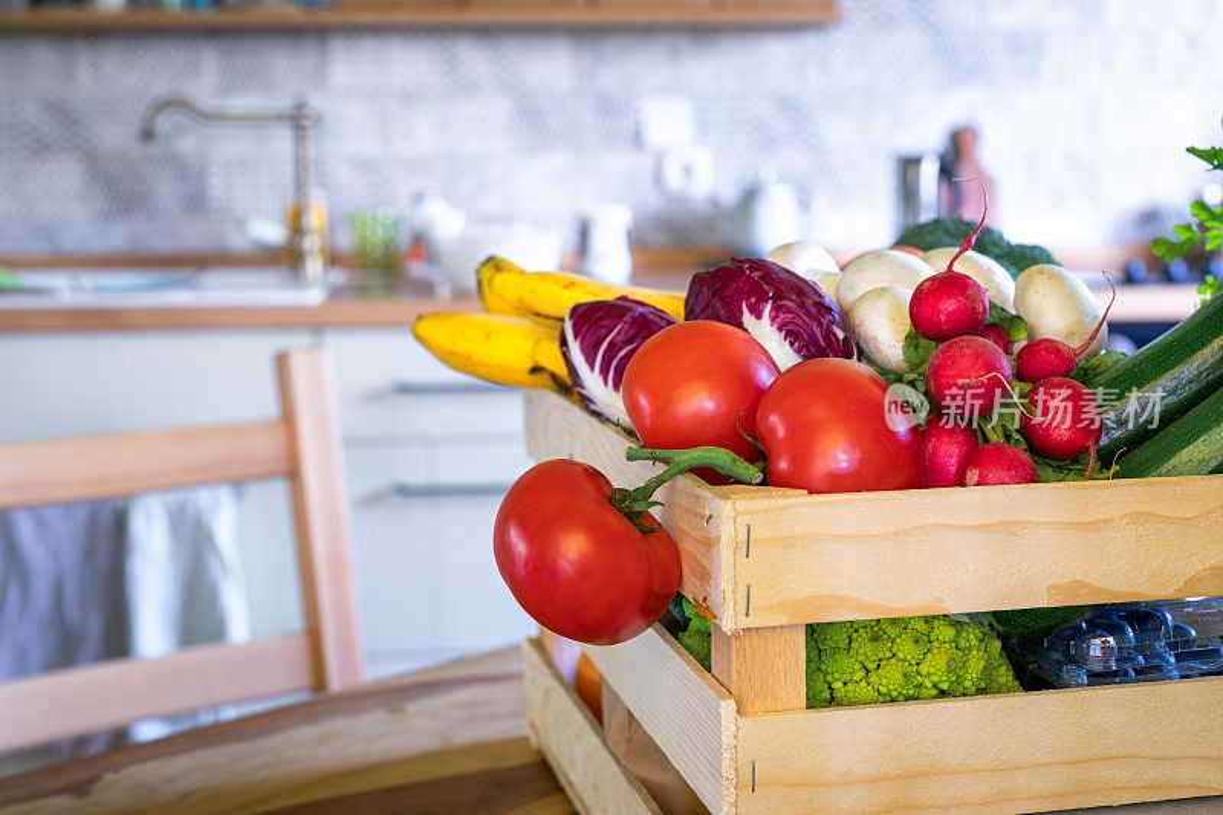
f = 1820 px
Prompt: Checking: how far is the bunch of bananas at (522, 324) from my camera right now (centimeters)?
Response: Depth: 99.6 centimeters.

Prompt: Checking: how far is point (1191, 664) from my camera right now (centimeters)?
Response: Depth: 79.7 centimeters.

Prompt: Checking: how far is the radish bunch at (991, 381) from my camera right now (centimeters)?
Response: Depth: 73.5 centimeters.

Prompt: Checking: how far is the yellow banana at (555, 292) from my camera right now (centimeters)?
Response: Depth: 102.8 centimeters.

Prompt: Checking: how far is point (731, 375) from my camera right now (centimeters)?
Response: Depth: 75.2 centimeters.

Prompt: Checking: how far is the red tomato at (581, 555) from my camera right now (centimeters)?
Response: Depth: 71.8 centimeters.

